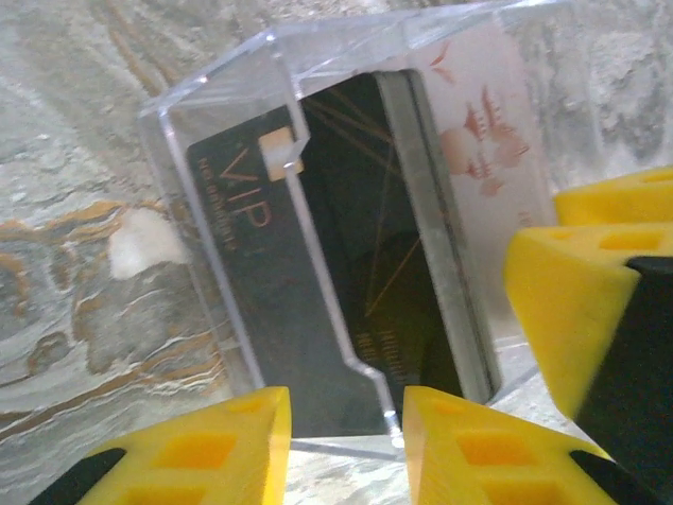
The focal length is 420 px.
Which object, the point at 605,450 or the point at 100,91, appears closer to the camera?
the point at 605,450

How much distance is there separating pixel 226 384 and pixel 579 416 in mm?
90

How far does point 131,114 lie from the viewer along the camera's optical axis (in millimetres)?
111

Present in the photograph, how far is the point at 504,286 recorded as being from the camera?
10.7 centimetres

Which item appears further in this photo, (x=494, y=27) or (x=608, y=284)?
(x=494, y=27)

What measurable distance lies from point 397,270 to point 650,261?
0.047 meters

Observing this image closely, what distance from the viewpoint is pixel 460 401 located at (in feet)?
0.263

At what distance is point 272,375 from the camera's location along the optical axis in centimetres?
11.8

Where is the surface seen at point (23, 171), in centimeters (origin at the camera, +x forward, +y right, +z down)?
(9.6, -7.3, -1.9)

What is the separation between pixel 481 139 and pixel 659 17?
0.407 m

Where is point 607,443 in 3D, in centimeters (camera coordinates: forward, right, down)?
(7.8, 5.2, 3.6)

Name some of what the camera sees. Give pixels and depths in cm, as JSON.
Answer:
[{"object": "dark VIP card", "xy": [261, 274], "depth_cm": 11.0}]

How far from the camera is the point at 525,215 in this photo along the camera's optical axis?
11.4cm

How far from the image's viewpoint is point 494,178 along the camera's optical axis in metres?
0.113

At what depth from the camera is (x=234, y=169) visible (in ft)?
0.345

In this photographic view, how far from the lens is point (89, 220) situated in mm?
104

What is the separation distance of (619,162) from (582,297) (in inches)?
11.26

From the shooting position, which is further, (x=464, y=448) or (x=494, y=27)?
(x=494, y=27)
